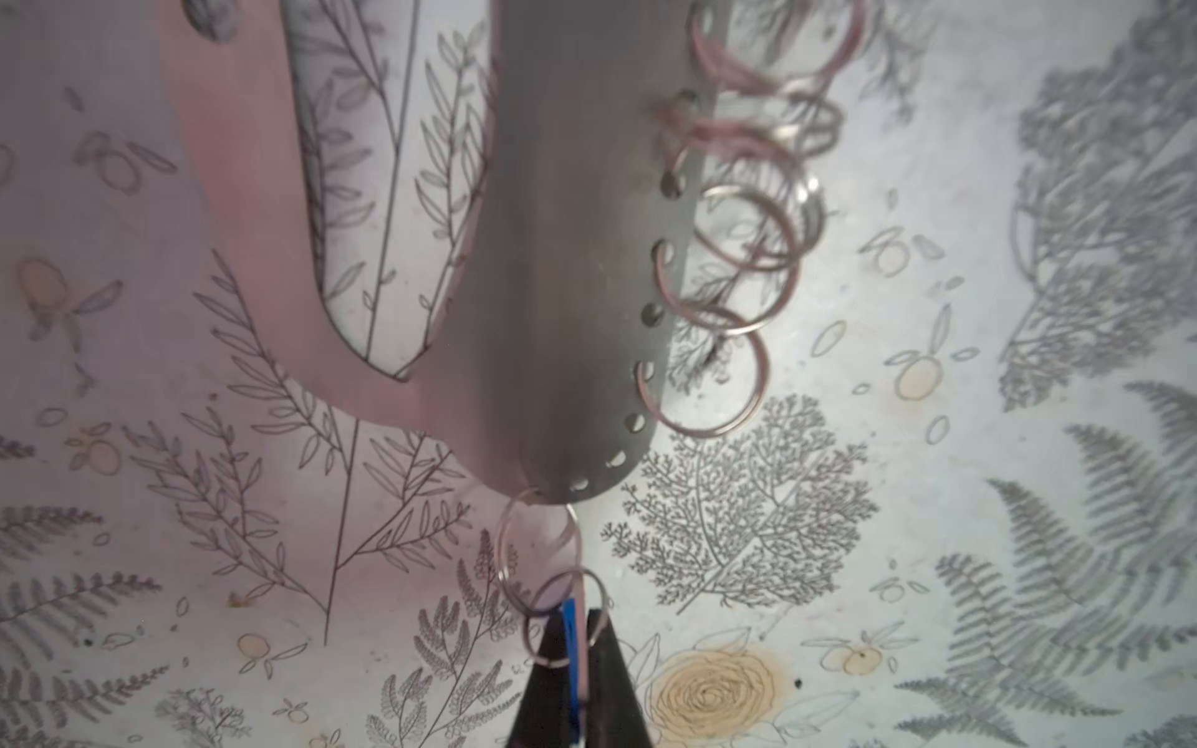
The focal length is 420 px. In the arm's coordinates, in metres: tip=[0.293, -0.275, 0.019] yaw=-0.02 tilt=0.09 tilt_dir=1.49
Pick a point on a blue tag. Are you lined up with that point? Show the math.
Blue tag: pixel (567, 606)
Where the gripper would land: (576, 591)
Gap right in the picture ~ -0.002 m
Gap up in the picture ~ 0.009 m, after correcting for the viewing angle (in raw pixels, the point is below the landing spot)
Picture right, in the arm's axes = (cos(yaw), sin(yaw)) = (cos(-0.02), sin(-0.02)) = (1.000, -0.020)
Picture up, in the arm's axes = (-sin(yaw), cos(yaw)) = (0.020, 1.000)
Move = gap right * picture right + gap up * picture up = -0.002 * (1.000, -0.020) + 0.009 * (0.020, 1.000) = (-0.002, 0.009) m
Target = tip + move = (0.293, -0.275) + (-0.002, 0.009) = (0.291, -0.266) m
Length of the move = sqrt((-0.002)**2 + 0.009**2) = 0.009 m
Lined up (within 0.02 m)? 0.009 < 0.02, so yes
